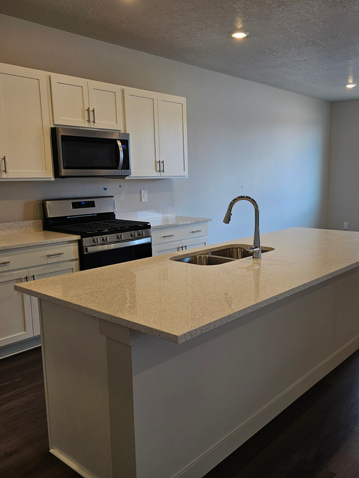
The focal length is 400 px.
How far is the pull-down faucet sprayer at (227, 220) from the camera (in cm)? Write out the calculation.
Edges: (249, 196), (253, 257)
Actual size ≈ 36.0 cm
Apparent size = sqrt((253 - 249)^2 + (257 - 196)^2) = 61 px
Depth = focal length * actual size / apparent size = 400 * 36.0 / 61 = 236.1 cm
